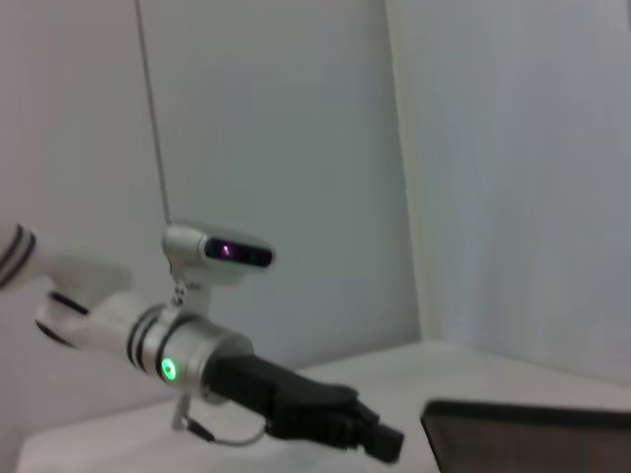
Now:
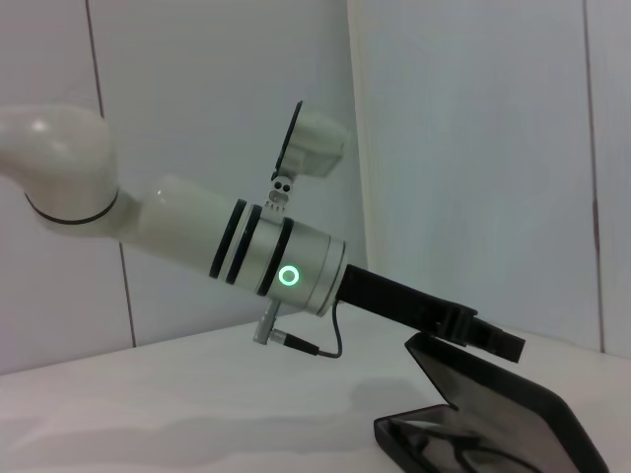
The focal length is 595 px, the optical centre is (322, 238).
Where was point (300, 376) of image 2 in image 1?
hidden
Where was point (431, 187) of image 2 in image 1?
[488, 236]
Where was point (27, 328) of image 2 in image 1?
[96, 388]
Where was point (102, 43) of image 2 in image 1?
[165, 114]
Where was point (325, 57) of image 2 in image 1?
[375, 113]
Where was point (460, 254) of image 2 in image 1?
[522, 304]
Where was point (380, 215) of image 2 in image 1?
[436, 264]
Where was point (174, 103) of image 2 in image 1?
[232, 166]
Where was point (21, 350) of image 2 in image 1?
[91, 409]
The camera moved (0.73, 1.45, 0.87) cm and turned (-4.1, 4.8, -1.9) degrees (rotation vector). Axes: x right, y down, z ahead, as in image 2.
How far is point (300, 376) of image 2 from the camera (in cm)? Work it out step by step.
In image 1: hidden, so can't triangulate
Depth by eye: about 65.7 cm
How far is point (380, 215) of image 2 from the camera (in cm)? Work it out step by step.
In image 1: (436, 264)
Lens distortion: small
Without the rotation = (436, 264) rotated by (4.1, -4.8, 1.9) degrees = (385, 224)
Parallax in y = 224 - 215 = 9 px, too small to triangulate
Depth by eye: about 95.9 cm
